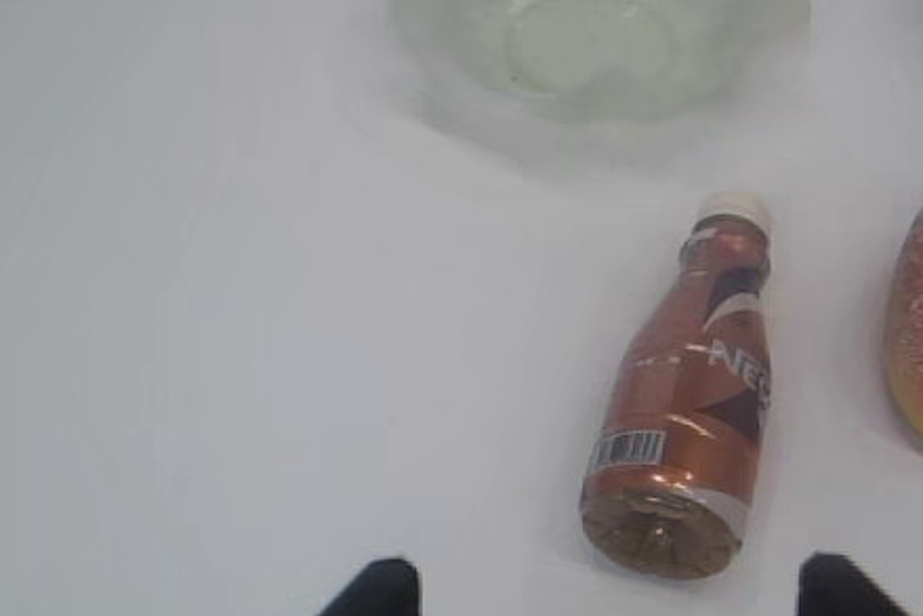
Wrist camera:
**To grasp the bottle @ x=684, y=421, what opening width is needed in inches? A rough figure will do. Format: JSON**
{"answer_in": 2}

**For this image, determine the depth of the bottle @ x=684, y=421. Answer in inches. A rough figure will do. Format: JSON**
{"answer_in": 14}

